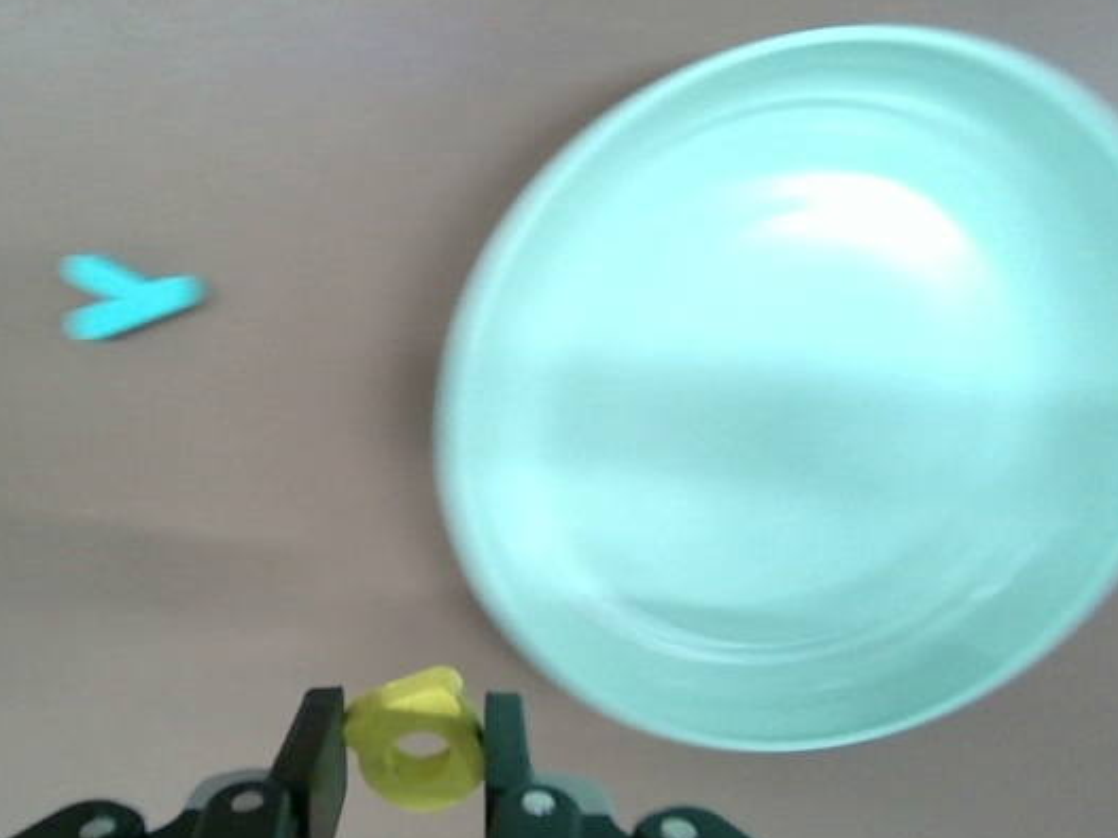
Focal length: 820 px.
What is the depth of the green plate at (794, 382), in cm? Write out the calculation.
Physical size ≈ 19.8 cm
Edge pixels: (791, 37), (791, 747)
Size in the image = 747 − 37 = 710 px
Distance = focal length × physical size / size in the image = 820 × 19.8 / 710 = 22.9 cm
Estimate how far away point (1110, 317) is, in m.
0.219
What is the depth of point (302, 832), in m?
0.124
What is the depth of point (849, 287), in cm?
22.7
